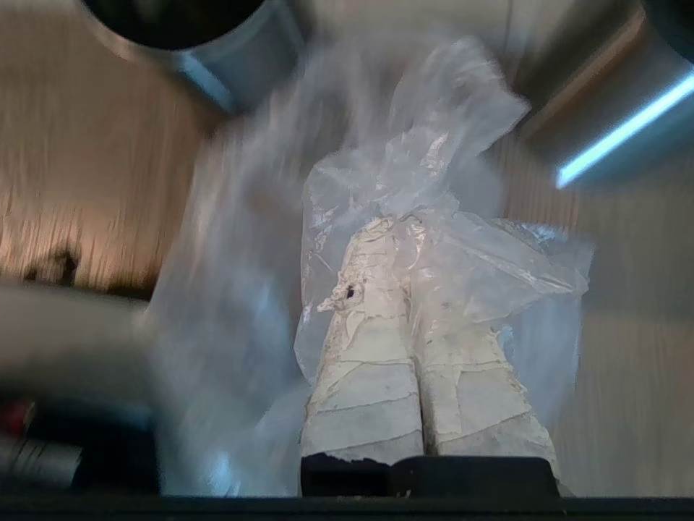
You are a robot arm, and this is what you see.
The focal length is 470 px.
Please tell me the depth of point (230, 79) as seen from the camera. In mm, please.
I'd estimate 434 mm.

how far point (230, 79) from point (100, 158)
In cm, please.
I get 37.3 cm.

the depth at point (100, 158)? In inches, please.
Depth: 27.6 in.

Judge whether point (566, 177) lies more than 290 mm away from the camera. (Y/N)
Y.

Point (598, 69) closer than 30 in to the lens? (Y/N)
Y.

